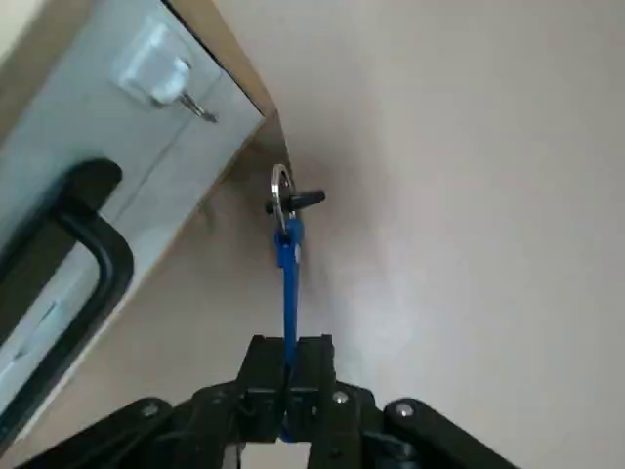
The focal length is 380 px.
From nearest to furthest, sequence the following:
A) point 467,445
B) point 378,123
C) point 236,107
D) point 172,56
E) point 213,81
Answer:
1. point 467,445
2. point 172,56
3. point 213,81
4. point 236,107
5. point 378,123

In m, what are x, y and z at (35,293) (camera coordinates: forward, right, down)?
(0.151, -0.113, 0.022)

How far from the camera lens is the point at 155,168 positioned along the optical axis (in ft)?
0.59

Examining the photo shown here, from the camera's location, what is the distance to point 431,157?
0.926 feet

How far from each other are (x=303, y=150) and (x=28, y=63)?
208mm

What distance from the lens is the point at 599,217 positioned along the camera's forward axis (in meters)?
0.28

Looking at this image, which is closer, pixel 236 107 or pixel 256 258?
pixel 236 107

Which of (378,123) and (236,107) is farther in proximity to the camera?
(378,123)

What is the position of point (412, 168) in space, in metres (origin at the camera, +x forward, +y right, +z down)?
(0.284, 0.073, -0.053)

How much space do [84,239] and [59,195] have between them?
0.02m

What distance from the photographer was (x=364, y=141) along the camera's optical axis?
0.932 ft

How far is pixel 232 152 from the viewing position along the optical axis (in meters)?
0.27

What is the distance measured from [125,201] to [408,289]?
8.16 inches

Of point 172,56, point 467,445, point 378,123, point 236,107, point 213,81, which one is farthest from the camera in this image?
point 378,123

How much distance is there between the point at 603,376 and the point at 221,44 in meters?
0.35

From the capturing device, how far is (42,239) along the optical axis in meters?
0.13

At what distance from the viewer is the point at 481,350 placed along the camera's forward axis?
11.61 inches

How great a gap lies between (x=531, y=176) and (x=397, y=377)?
0.608 feet

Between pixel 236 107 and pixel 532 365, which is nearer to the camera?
pixel 236 107

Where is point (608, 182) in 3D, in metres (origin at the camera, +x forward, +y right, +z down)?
(0.277, 0.217, -0.042)

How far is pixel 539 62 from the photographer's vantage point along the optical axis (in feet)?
0.89

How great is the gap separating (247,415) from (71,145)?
0.330 ft

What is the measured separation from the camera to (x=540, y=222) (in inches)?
11.12
